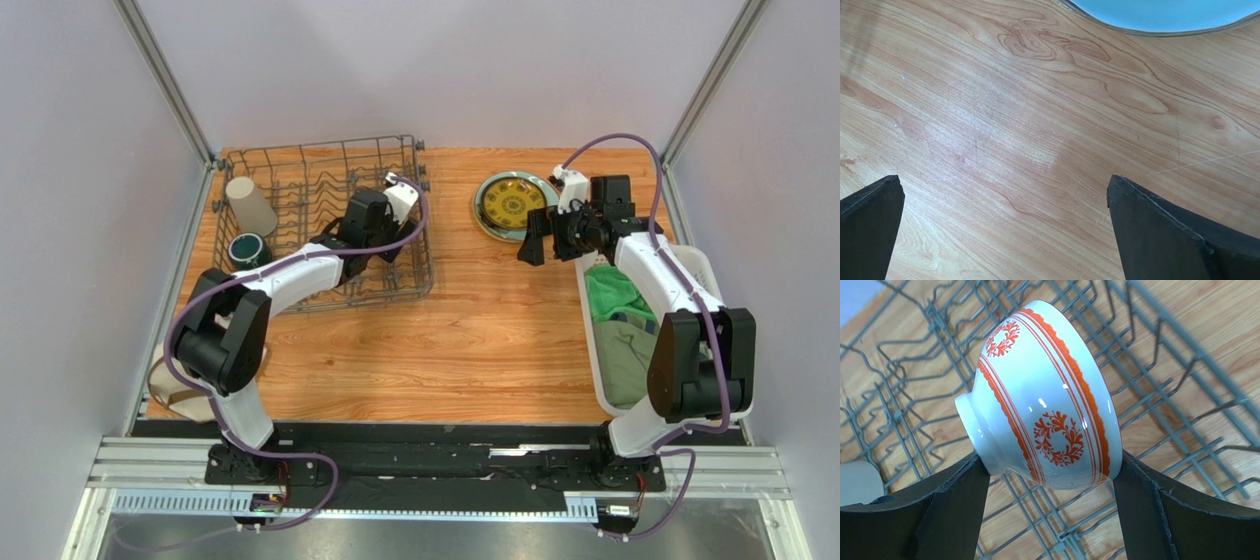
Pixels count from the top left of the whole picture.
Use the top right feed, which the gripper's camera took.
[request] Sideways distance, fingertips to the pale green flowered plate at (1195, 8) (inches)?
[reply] 4.2 in right.
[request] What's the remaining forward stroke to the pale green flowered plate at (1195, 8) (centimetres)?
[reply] Approximately 10.2 cm.
